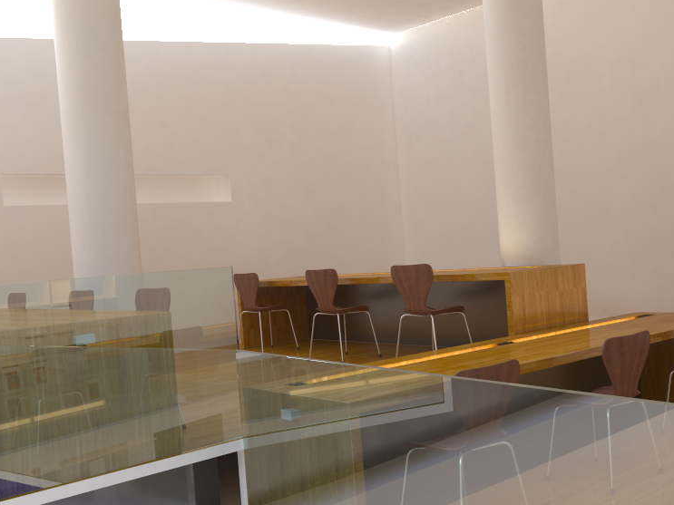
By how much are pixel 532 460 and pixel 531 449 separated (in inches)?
1.1

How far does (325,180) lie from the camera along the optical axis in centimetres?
858

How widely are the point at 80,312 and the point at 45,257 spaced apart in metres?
3.90

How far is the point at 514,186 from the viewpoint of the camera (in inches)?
226

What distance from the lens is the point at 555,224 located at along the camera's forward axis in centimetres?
579

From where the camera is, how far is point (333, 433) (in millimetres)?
2960

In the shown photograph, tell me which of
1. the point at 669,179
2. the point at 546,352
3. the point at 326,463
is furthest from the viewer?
the point at 669,179

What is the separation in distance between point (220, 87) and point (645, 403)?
21.6 ft

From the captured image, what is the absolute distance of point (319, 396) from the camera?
3.02 m

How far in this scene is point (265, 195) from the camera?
811cm

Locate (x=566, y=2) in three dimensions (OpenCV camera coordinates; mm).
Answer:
(2096, -2284, 7346)

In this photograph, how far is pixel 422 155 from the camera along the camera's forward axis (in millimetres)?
8925

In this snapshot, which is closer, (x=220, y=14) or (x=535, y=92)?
(x=535, y=92)

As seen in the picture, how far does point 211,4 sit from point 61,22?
9.05ft

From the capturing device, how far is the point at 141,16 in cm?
752

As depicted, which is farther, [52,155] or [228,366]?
[52,155]

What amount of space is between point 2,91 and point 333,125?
3.38 meters

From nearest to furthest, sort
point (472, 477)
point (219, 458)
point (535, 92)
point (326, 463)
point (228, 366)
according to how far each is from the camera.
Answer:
1. point (472, 477)
2. point (326, 463)
3. point (228, 366)
4. point (219, 458)
5. point (535, 92)

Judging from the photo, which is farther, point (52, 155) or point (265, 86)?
point (265, 86)

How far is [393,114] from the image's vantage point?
30.3 feet

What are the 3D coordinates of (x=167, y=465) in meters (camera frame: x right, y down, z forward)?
(-0.70, 0.88, 3.33)

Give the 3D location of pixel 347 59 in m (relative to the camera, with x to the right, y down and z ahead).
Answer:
(0.12, -2.11, 8.86)

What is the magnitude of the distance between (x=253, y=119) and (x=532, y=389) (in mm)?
6329
